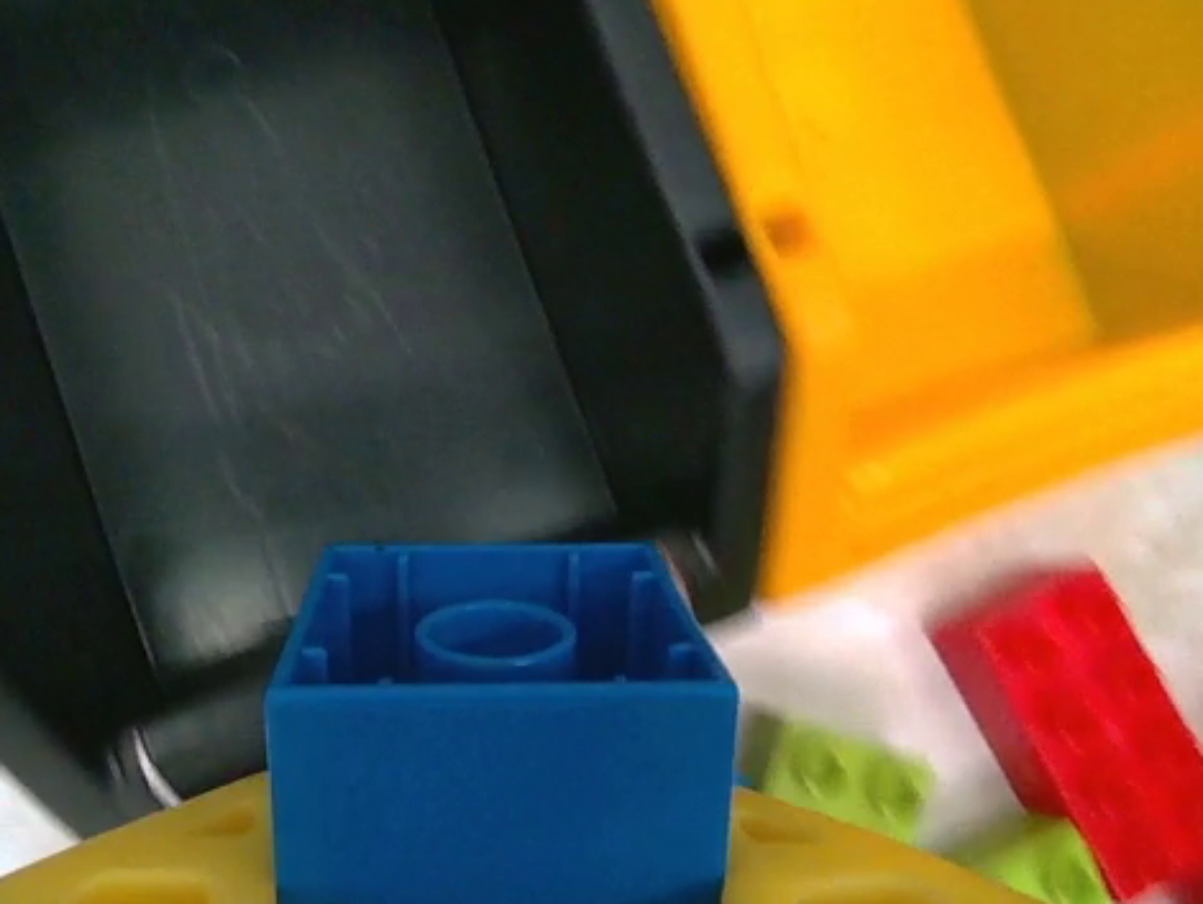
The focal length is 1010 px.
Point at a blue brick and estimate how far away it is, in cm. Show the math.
Position in the image: (502, 720)
Endpoints: (275, 809), (728, 809)
Size in pixels = 728 - 275 = 453 px
Real size ~ 3.1 cm
Depth = focal length * real size / size in pixels = 1010 * 3.1 / 453 = 6.9 cm
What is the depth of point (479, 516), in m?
0.206
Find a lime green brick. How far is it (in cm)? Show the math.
Position in the image: (851, 779)
Endpoints: (774, 754), (924, 804)
Size in pixels = sqrt((924 - 774)**2 + (804 - 754)**2) = 158 px
Real size ~ 3.1 cm
Depth = focal length * real size / size in pixels = 1010 * 3.1 / 158 = 19.8 cm
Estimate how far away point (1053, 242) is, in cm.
22.9
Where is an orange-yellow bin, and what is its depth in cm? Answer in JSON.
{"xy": [1009, 85], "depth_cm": 22.8}
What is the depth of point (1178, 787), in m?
0.202
